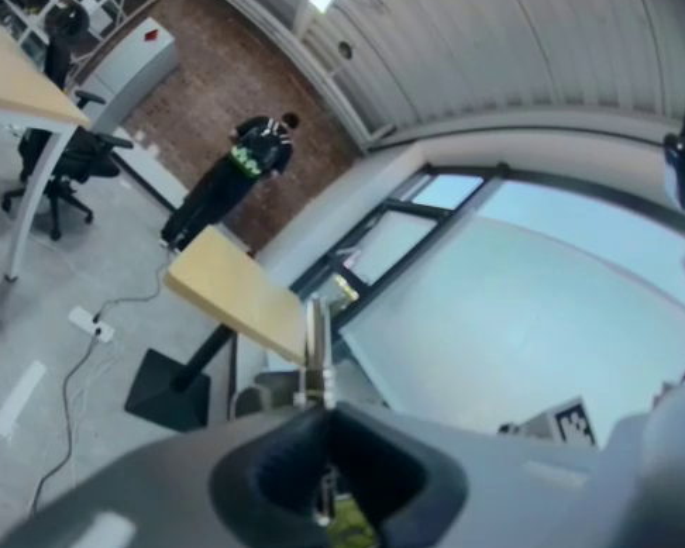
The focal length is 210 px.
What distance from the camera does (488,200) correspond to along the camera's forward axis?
1.449m

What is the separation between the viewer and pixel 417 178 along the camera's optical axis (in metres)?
2.272

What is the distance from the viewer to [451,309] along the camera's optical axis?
110.0cm

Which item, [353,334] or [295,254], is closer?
[353,334]

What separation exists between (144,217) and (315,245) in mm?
1822

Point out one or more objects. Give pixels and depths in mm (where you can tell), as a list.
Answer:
- thin upright strip [316,347]
- person [230,178]: 1748 mm

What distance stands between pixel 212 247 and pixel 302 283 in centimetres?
149.1

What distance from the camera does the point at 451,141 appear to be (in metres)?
1.801

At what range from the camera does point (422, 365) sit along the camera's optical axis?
98.3 centimetres

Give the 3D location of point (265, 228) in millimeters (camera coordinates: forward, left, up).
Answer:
(2947, 1100, 667)

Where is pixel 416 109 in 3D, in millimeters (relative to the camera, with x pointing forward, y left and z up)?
(2118, -867, 1916)

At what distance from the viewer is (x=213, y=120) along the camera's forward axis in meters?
2.168

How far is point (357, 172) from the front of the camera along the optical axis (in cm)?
268.7

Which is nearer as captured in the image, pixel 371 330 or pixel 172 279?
pixel 172 279

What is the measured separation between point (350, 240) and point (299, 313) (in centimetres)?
135.5

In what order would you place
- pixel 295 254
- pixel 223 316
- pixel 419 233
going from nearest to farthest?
pixel 223 316 < pixel 419 233 < pixel 295 254

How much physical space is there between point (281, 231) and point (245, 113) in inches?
66.81

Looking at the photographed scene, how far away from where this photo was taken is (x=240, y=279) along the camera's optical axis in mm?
706
